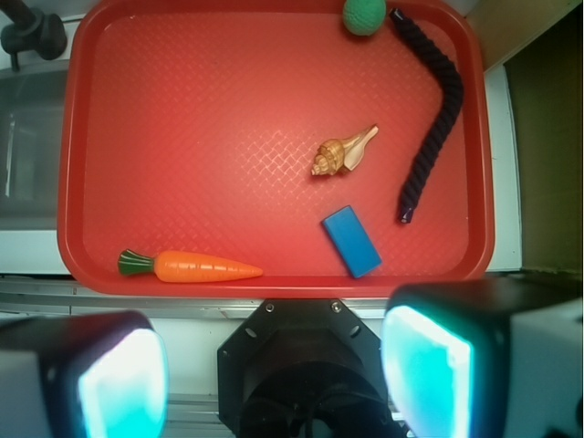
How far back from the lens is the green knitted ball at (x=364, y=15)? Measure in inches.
10.6 inches.

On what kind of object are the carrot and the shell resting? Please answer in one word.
Tray

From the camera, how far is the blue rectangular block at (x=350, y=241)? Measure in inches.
11.0 inches.

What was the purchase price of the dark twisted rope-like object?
The photo does not show what the rope-like object cost.

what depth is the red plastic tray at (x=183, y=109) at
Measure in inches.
11.5 inches.

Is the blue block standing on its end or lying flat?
Lying flat

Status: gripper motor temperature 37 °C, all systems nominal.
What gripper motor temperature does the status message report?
The status message reports a gripper motor temperature of 37 °C.

